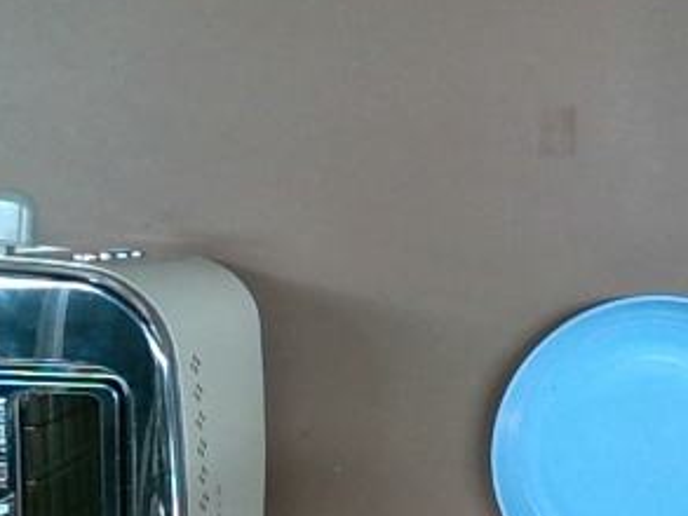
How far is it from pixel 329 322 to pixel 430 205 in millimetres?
96

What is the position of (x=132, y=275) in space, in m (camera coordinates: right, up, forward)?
(-0.093, -0.009, 0.428)

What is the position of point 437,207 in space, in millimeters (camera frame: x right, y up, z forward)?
(59, 30, 562)

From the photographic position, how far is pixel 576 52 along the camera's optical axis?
548 millimetres

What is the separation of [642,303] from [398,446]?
0.18m

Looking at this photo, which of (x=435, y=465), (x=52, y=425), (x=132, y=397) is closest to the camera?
(x=132, y=397)

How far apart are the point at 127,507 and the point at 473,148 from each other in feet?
0.95

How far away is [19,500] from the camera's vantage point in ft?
1.35

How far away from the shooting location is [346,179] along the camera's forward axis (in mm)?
569

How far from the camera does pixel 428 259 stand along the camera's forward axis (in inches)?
22.20

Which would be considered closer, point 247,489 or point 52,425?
point 52,425

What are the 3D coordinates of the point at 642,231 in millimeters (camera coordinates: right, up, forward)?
(183, 17, 545)

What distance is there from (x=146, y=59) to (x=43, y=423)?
0.25m

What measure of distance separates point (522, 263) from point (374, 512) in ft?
0.60

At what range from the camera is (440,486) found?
56.7 cm

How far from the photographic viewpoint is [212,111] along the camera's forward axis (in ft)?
1.90

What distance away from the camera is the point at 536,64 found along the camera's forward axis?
551 mm

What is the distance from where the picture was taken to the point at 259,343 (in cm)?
55.7

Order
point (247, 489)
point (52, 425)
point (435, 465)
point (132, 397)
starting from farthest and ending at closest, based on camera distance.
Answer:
point (435, 465) > point (247, 489) > point (52, 425) > point (132, 397)

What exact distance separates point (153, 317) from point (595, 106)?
0.30 metres

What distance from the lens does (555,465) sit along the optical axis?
1.802ft

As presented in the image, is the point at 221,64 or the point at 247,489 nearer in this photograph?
the point at 247,489

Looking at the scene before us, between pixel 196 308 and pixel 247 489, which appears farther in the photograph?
pixel 247 489
